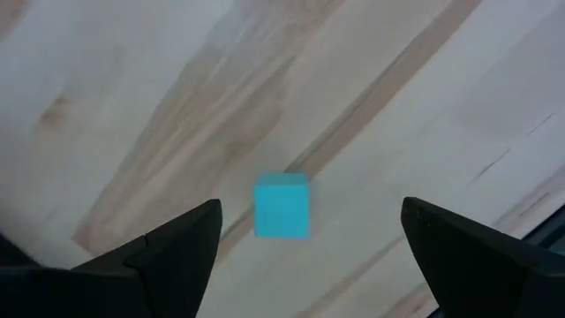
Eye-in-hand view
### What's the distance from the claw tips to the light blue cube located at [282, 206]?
1.8 in.

